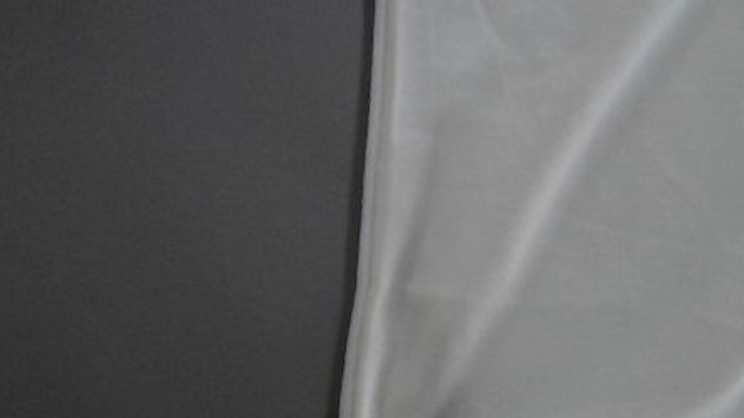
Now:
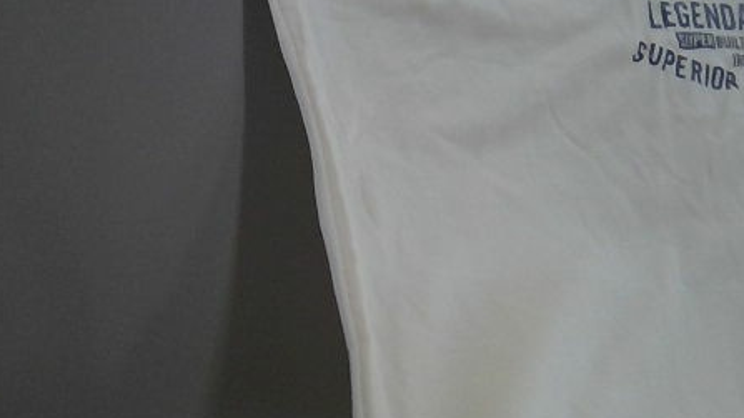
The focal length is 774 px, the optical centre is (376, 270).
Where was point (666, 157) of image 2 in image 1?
out of view
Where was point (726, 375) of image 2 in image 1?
out of view
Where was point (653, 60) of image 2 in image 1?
out of view
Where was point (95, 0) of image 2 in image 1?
out of view
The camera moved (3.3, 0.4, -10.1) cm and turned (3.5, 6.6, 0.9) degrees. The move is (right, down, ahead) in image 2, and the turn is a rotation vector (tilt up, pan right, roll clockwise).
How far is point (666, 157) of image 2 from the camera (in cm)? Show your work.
Match in image 1: out of view, so can't triangulate
Estimated depth ≈ 31.4 cm
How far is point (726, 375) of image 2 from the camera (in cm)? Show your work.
Match in image 1: out of view, so can't triangulate
Estimated depth ≈ 29.7 cm
